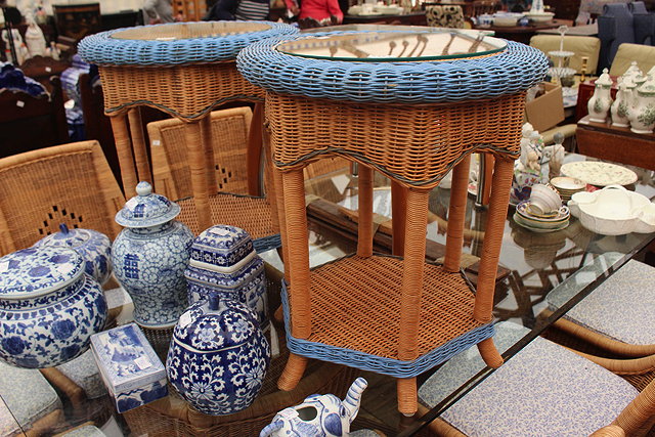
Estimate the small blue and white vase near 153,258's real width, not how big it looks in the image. 16 centimeters
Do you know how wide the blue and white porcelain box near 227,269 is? 17 centimeters
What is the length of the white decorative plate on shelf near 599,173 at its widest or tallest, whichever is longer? 23 centimeters
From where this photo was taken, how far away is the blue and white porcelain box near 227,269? 176 centimeters
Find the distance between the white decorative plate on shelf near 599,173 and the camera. 269 centimeters
